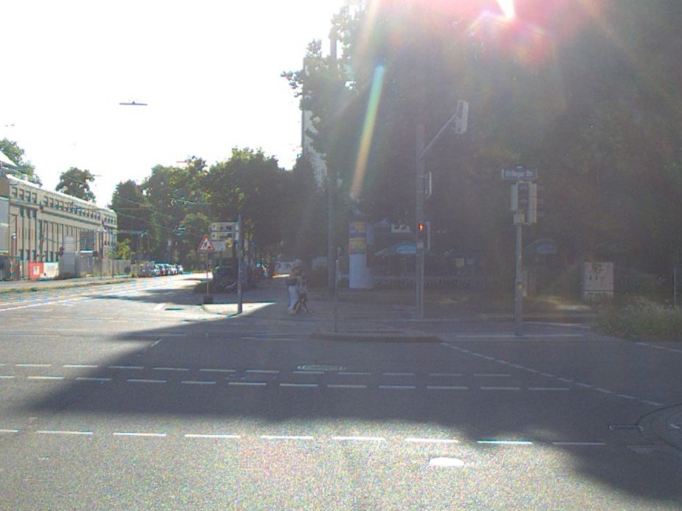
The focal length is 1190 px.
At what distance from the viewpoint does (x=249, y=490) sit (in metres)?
8.50

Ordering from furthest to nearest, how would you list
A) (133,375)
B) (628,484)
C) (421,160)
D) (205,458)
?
(421,160), (133,375), (205,458), (628,484)

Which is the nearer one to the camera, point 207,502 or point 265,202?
point 207,502

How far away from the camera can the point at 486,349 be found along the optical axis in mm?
22360

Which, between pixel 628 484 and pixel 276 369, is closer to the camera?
pixel 628 484

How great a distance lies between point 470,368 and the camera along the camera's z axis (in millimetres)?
19070

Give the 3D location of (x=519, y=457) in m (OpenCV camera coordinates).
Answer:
(1.55, 1.67, 10.32)

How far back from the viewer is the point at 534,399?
591 inches

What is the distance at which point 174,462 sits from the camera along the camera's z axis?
9652 millimetres

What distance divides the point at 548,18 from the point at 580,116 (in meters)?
3.67

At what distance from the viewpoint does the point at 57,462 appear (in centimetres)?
963

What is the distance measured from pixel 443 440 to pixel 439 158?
35559 millimetres

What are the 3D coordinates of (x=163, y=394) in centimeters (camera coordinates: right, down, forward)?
(-219, 164, 1467)

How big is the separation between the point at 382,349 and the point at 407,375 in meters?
4.52

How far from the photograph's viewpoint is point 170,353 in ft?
68.5

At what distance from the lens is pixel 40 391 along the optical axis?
14.7 meters

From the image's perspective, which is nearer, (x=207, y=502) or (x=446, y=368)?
(x=207, y=502)

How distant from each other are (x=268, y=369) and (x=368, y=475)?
9.39m

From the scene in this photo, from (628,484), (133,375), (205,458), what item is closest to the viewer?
(628,484)

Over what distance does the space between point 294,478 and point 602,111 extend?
3464 cm

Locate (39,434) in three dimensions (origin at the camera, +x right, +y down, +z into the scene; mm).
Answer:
(-2818, 1599, 11093)

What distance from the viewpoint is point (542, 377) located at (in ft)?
58.0

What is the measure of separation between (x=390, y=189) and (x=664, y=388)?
98.9ft
